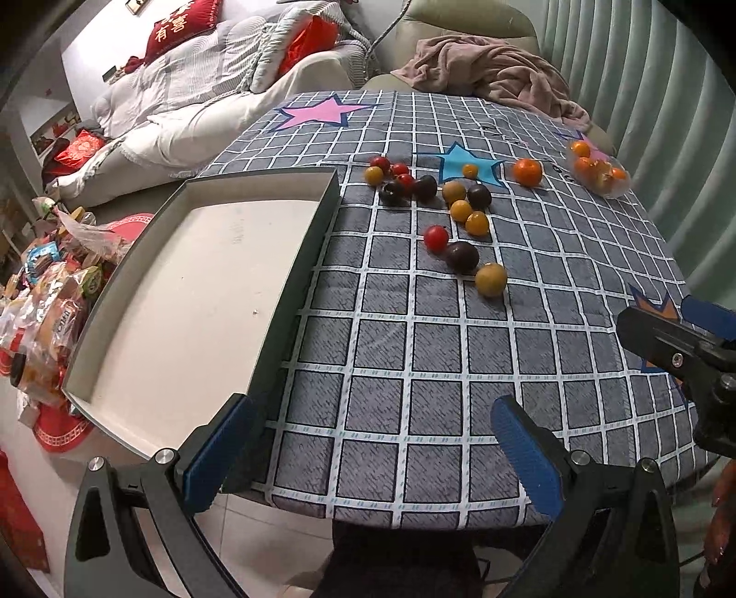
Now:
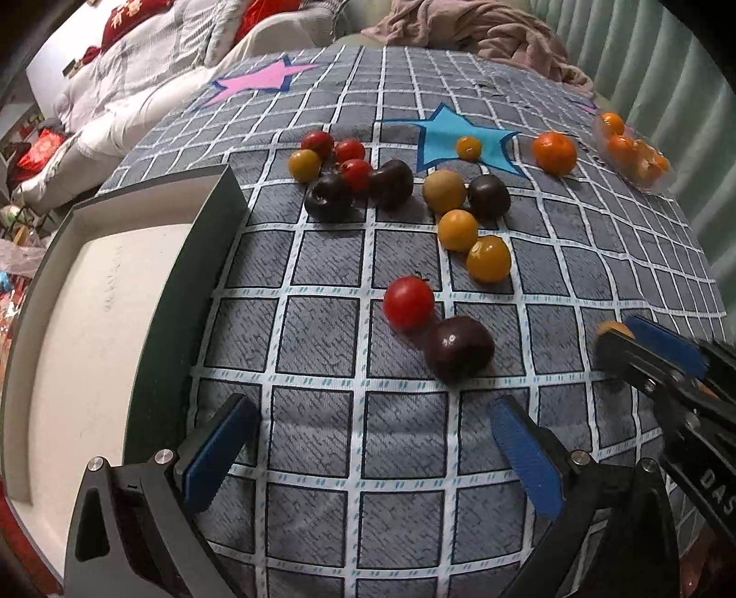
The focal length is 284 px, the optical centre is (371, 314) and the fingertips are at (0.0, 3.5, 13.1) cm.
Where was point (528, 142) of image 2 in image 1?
[510, 166]
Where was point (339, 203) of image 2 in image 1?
[398, 195]
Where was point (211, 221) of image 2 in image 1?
[328, 199]
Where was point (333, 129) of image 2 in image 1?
[387, 156]
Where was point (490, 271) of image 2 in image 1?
[478, 228]
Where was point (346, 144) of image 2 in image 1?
[397, 166]
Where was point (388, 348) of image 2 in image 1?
[426, 261]
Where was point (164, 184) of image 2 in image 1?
[283, 173]
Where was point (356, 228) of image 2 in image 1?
[406, 209]
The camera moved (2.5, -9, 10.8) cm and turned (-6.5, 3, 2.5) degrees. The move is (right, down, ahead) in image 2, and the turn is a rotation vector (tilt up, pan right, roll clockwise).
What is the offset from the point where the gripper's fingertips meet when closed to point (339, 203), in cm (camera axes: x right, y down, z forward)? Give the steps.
In image 1: (398, 195)
Lens distortion: too large to triangulate
Depth ~ 14.2 cm
Right of the camera ~ -1.7 cm
Down from the camera ~ -5.9 cm
From the fingertips = (right, down, depth) - fingertips = (-1.7, -5.9, 14.2) - (0.0, 3.5, 13.1) = (-1.7, -9.4, 1.1) cm
Between the fingers? no
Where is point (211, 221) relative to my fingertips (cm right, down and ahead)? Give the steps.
In image 1: (328, 199)
Lens distortion: too large to triangulate
Depth ~ 12.4 cm
Right of the camera ~ -8.2 cm
Down from the camera ~ -4.8 cm
From the fingertips = (right, down, depth) - fingertips = (-8.2, -4.8, 12.4) - (0.0, 3.5, 13.1) = (-8.2, -8.3, -0.7) cm
Between the fingers? no
